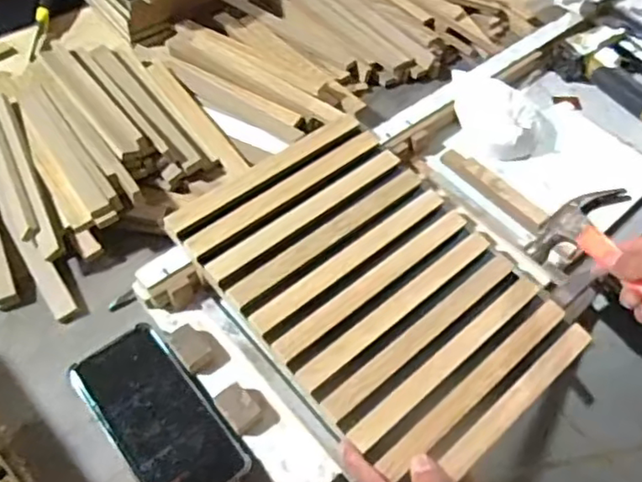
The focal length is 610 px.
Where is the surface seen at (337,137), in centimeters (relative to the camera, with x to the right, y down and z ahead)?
(1.8, -10.9, 64.0)

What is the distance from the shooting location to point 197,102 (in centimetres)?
72.5

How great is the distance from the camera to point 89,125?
0.668 meters

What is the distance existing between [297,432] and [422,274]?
0.185 metres

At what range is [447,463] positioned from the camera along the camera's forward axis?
480 mm

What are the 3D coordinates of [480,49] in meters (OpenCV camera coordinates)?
(0.220, -0.264, 0.827)

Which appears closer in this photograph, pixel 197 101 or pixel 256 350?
pixel 256 350

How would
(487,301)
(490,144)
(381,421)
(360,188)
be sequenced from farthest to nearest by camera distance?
1. (490,144)
2. (360,188)
3. (487,301)
4. (381,421)

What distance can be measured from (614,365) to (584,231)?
40.62 inches

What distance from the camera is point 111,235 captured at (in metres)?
0.628

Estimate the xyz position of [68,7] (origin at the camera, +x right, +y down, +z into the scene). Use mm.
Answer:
(-363, -337, 899)

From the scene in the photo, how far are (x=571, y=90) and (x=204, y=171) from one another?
0.481m

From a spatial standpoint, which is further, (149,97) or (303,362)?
(149,97)

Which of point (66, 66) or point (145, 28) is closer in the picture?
point (66, 66)

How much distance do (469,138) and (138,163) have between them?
1.227 ft

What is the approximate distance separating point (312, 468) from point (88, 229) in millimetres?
318

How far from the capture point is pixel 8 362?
1.855 ft

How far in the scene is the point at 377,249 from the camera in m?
0.591

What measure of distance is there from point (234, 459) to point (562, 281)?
35.7 centimetres

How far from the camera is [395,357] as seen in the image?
1.738 ft

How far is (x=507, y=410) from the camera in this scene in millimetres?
511

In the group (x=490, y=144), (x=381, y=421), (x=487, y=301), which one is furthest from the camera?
(x=490, y=144)

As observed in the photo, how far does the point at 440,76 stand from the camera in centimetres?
81.5
